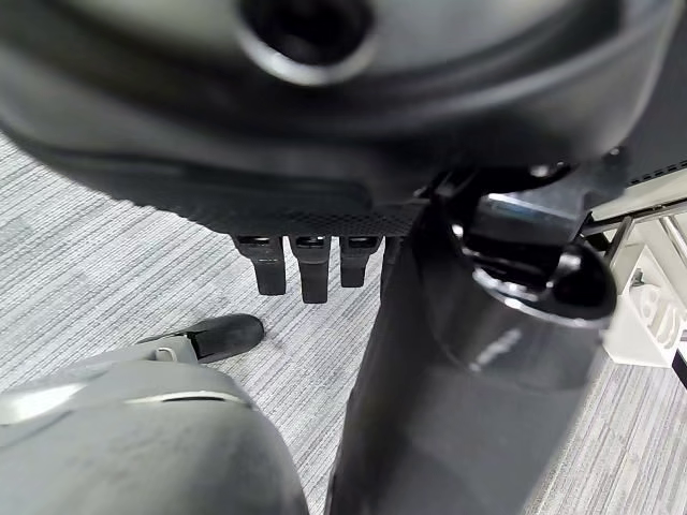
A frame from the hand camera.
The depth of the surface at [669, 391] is 1140 millimeters.
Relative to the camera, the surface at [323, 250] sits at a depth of 155 millimeters.
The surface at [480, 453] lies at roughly 60 millimeters from the camera.
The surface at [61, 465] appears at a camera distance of 112 millimeters.
